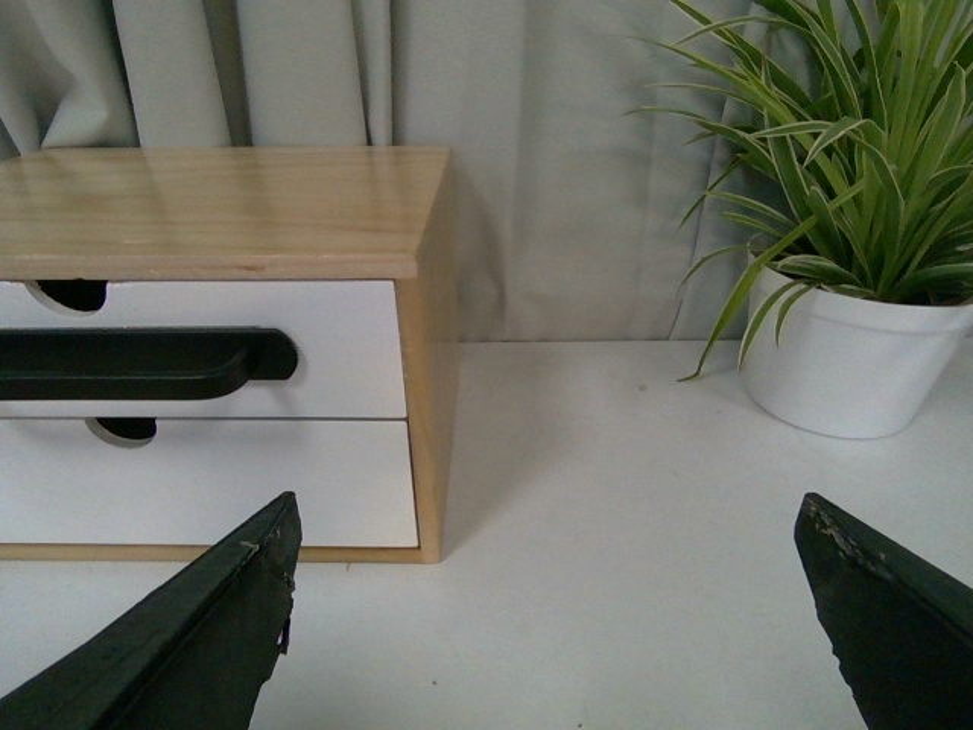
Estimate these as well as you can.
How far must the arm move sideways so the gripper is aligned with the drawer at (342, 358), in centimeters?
left: 8.1 cm
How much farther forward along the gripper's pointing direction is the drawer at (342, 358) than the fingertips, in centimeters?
19.2 cm
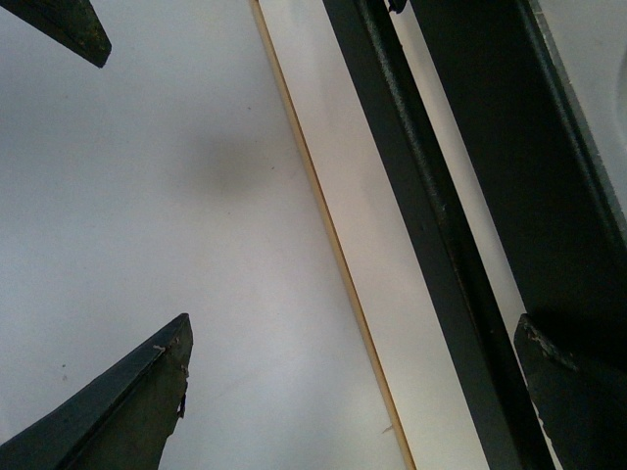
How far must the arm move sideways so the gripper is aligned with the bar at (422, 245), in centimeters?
right: 1.6 cm
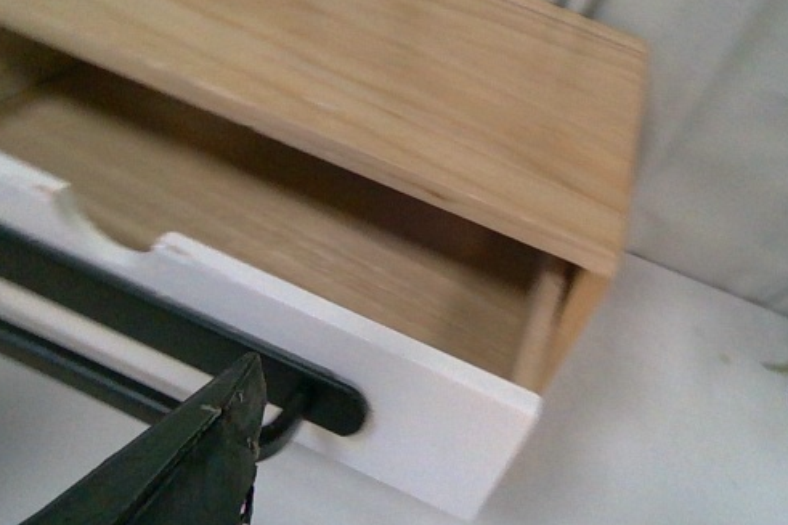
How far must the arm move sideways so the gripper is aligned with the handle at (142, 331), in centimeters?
left: 12.8 cm
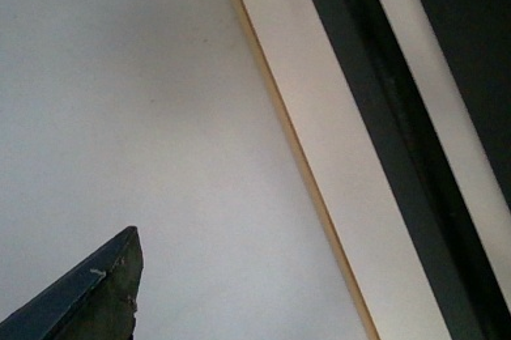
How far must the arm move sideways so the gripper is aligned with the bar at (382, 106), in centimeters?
right: 0.6 cm
